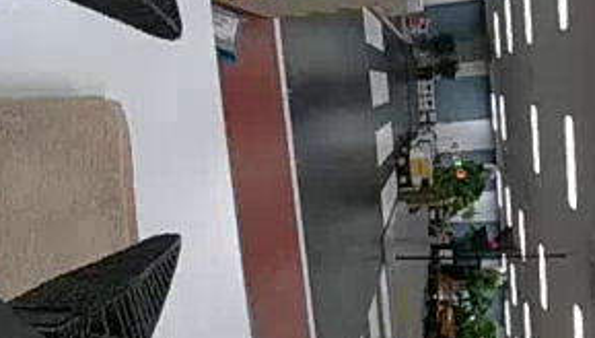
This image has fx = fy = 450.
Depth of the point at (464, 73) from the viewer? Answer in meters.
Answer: 11.811
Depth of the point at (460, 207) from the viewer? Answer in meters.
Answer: 8.694
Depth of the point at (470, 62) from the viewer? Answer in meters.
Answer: 11.691
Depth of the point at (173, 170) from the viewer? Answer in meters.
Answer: 0.466
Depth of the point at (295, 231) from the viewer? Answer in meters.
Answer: 3.303
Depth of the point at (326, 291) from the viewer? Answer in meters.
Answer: 3.840
